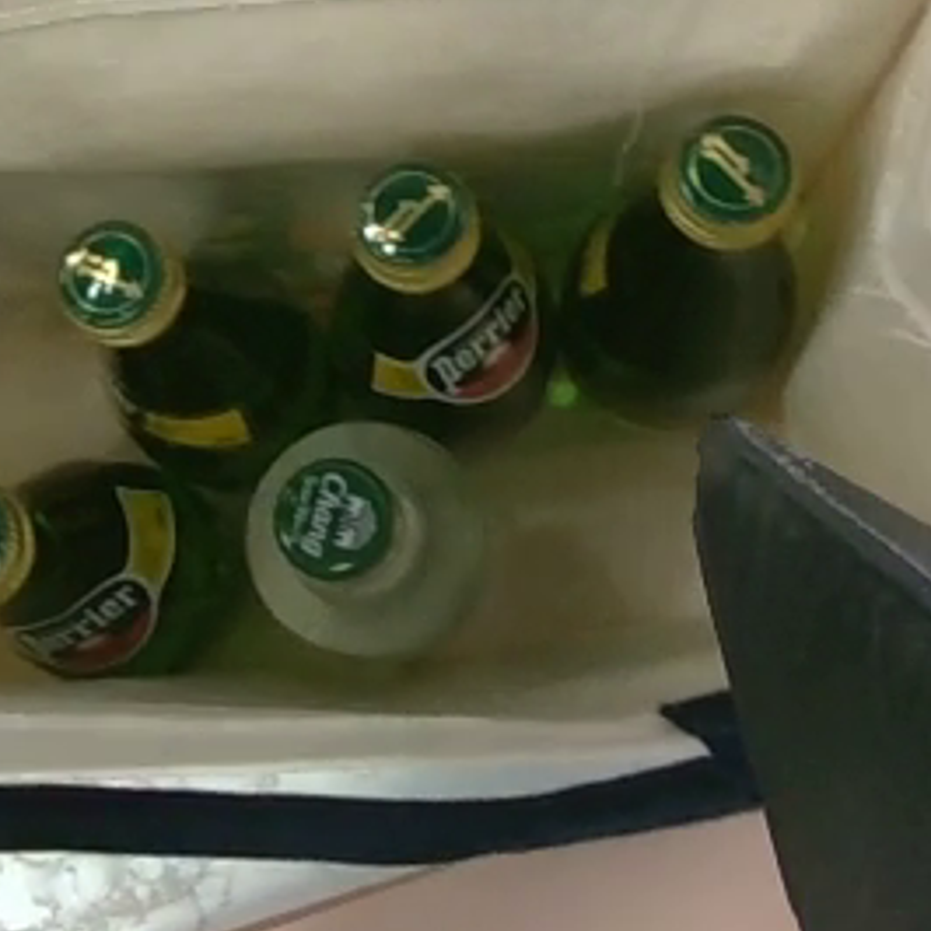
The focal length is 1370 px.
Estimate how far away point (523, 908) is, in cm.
42.7
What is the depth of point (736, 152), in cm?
29.5
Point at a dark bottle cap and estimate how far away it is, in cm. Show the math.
Position in the image: (124, 288)
Endpoints: (74, 240), (163, 329)
Apparent size = √((163 − 74)² + (329 − 240)²) = 126 px
Actual size ≈ 2.9 cm
Distance from the camera = focal length × actual size / apparent size = 1370 × 2.9 / 126 = 31.5 cm
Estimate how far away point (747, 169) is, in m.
0.294
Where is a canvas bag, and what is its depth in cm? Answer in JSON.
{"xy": [194, 61], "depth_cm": 28.2}
